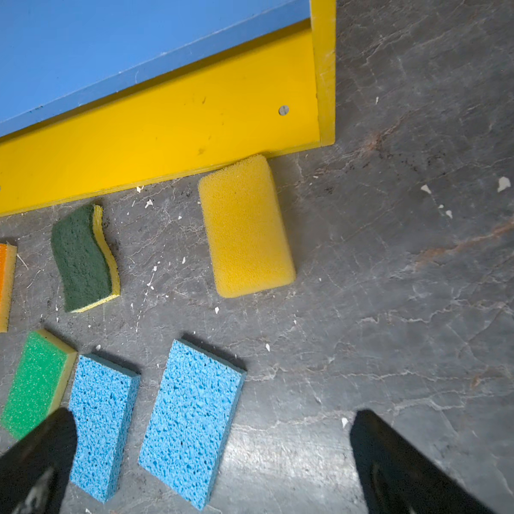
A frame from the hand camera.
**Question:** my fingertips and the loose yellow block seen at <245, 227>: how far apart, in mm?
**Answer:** About 182 millimeters.

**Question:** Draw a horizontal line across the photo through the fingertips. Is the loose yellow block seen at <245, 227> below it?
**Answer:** No.

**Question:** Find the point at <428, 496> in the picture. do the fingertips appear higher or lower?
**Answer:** Higher.

